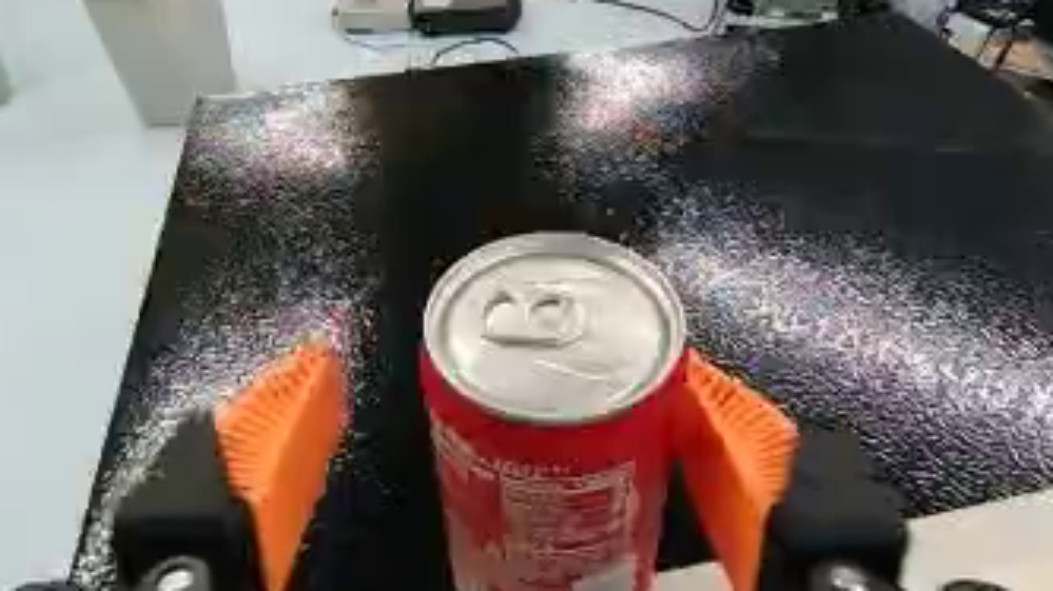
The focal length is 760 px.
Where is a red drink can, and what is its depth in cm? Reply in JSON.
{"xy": [545, 472], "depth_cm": 15.2}
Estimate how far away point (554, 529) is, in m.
0.164
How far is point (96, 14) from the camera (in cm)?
178.8
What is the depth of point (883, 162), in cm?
37.9
